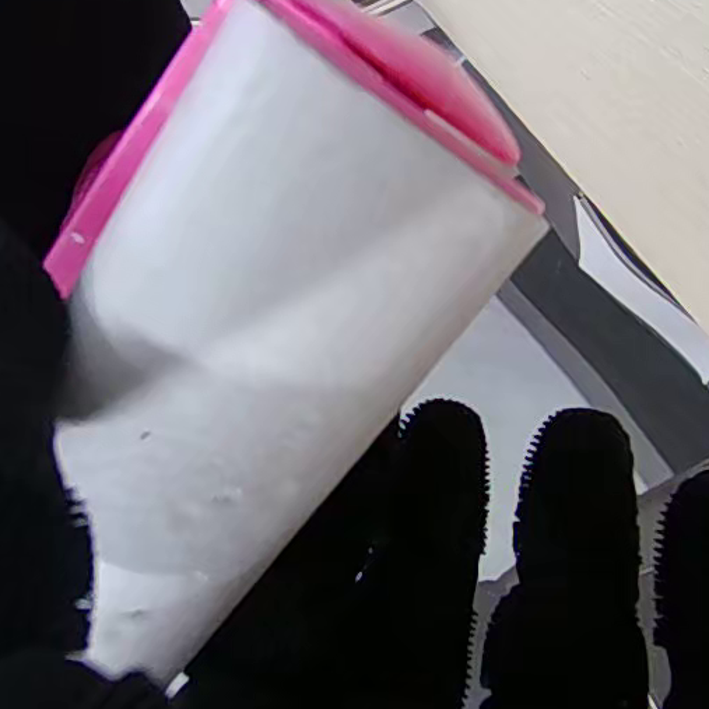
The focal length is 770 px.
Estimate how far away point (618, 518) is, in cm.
11.9
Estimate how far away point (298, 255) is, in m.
0.090
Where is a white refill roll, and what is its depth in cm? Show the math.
Pixel: (309, 246)
Edge pixels: (87, 267), (350, 464)
Span in pixels = sqrt((350 - 87)^2 + (464 - 267)^2) = 329 px
Real span: about 4.2 cm
Depth = focal length * real span / span in pixels = 770 * 4.2 / 329 = 9.8 cm
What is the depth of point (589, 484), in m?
0.121
